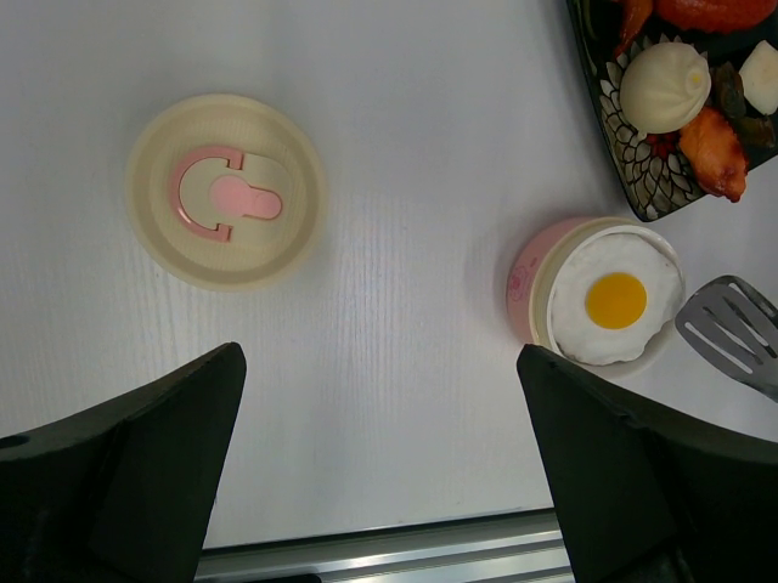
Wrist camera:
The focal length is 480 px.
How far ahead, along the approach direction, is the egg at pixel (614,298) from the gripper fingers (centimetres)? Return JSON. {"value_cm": 12.3}
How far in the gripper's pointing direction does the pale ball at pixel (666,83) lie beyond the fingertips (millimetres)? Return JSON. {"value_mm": 224}
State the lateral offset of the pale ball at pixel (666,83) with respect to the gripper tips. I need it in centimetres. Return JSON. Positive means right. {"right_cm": 18.1}
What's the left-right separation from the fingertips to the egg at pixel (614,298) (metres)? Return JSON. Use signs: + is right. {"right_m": 0.151}
